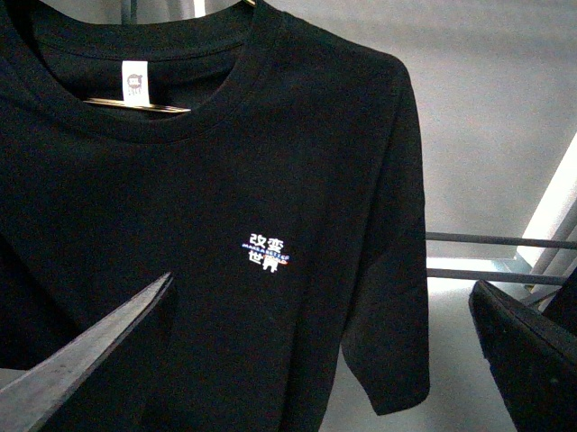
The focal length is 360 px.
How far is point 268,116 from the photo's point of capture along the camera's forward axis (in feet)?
0.83

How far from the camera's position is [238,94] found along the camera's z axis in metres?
0.25

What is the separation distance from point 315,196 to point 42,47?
0.22m

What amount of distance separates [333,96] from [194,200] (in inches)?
5.13

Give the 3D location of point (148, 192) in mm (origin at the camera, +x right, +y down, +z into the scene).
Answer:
(-108, -22, 276)

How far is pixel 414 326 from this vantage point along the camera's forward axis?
0.34 m

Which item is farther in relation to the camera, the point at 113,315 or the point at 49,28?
the point at 49,28

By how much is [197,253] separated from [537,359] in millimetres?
262

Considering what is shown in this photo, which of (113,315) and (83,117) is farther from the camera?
(83,117)

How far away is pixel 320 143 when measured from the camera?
0.27m

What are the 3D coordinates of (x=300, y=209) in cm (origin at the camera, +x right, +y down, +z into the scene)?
(1.0, -1.0, 29.1)

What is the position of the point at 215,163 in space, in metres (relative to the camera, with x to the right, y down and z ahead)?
(-0.054, -0.043, 0.268)

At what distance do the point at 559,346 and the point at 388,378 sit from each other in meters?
0.33

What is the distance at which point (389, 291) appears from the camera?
0.33 m

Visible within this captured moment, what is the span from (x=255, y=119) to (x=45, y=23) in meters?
0.16

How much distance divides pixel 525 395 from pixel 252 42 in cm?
23.7

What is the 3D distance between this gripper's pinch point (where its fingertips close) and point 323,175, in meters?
0.19

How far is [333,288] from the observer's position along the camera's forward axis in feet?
1.08

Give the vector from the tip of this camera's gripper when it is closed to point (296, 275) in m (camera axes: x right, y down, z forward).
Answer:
(-0.003, 0.030, 0.219)

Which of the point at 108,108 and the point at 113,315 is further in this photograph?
the point at 108,108

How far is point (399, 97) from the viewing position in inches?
10.50

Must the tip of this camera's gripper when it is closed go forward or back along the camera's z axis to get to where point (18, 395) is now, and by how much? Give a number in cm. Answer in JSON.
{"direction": "back", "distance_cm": 4.2}

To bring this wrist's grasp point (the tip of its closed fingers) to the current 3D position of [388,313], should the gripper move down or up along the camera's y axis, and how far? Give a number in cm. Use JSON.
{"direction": "down", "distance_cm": 7.0}

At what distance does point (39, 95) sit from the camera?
0.789 ft

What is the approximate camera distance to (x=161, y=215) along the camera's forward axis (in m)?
0.28
